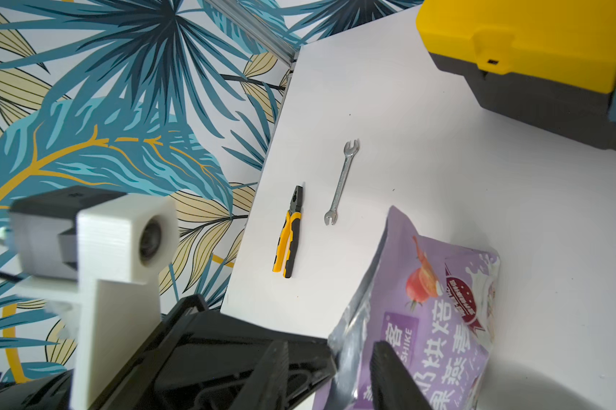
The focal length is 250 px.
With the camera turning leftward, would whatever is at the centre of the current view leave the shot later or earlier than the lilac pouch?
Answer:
later
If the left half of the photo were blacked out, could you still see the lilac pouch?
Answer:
yes
